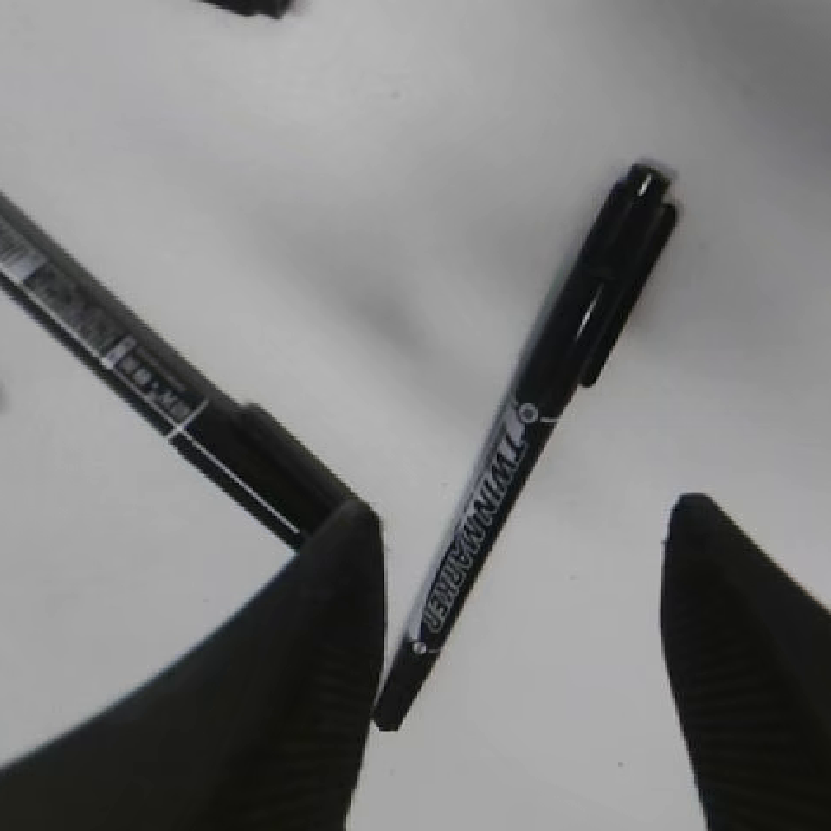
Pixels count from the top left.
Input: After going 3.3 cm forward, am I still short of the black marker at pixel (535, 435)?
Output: yes
